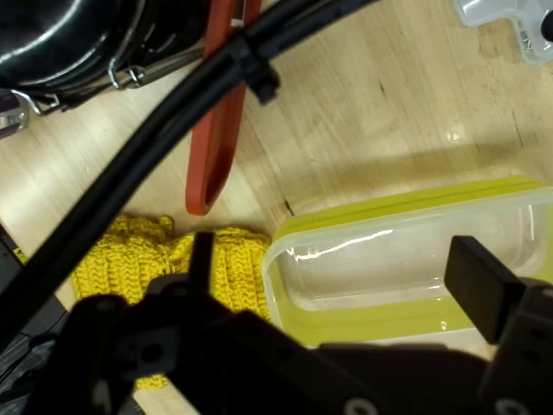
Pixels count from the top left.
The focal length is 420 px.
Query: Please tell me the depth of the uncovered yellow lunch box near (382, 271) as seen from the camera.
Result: Roughly 39 centimeters.
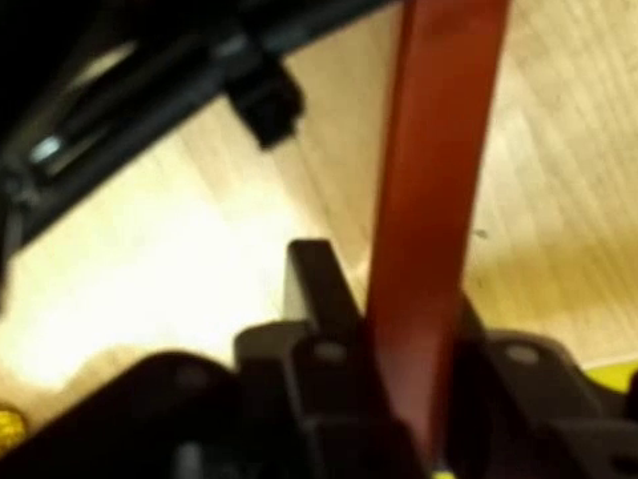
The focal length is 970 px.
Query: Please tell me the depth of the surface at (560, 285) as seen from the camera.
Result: Roughly 28 centimeters.
